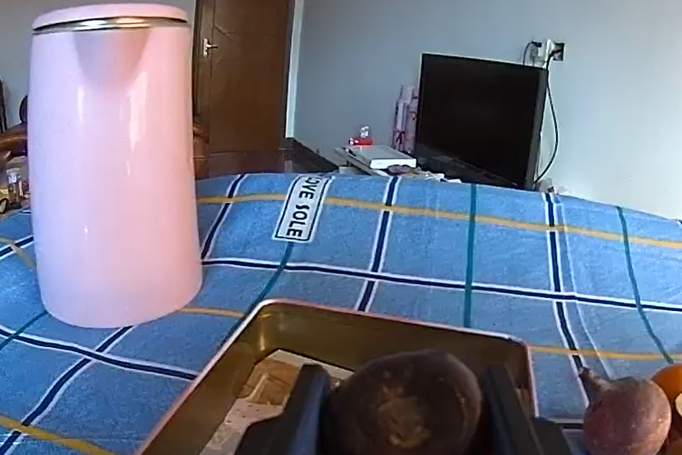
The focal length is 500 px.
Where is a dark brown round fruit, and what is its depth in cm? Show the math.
Pixel: (406, 429)
Opposite edges: (323, 452), (485, 411)
Apparent size = √((485 − 323)² + (452 − 411)²) = 167 px
Actual size ≈ 3.5 cm
Depth = focal length × actual size ÷ apparent size = 500 × 3.5 ÷ 167 = 10.5 cm
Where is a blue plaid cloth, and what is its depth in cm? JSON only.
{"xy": [38, 407], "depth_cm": 21.1}
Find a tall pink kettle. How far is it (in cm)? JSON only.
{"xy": [110, 144], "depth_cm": 26.9}
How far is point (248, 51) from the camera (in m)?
4.029
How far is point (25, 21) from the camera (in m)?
2.825
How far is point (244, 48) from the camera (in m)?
3.994
